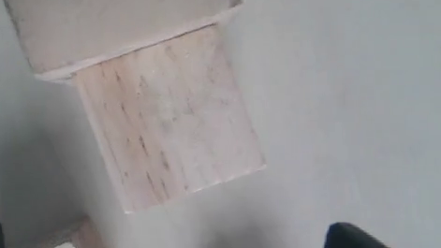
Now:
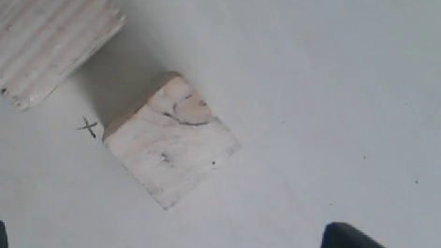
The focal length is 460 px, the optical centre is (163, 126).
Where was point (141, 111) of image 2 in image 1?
out of view
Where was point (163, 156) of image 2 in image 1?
out of view
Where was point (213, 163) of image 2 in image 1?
out of view
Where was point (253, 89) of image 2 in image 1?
out of view
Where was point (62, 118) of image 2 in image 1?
out of view
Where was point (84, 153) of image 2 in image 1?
out of view
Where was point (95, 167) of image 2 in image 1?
out of view
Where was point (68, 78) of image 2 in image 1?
out of view
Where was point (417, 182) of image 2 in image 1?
out of view
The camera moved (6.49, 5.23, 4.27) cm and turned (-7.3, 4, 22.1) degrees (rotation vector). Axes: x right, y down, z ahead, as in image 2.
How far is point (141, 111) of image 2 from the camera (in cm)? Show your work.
Same point in image 1: out of view, so can't triangulate
Depth by eye ≈ 17.3 cm
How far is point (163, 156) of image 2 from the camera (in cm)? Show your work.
Same point in image 1: out of view, so can't triangulate
Depth by eye ≈ 17.6 cm
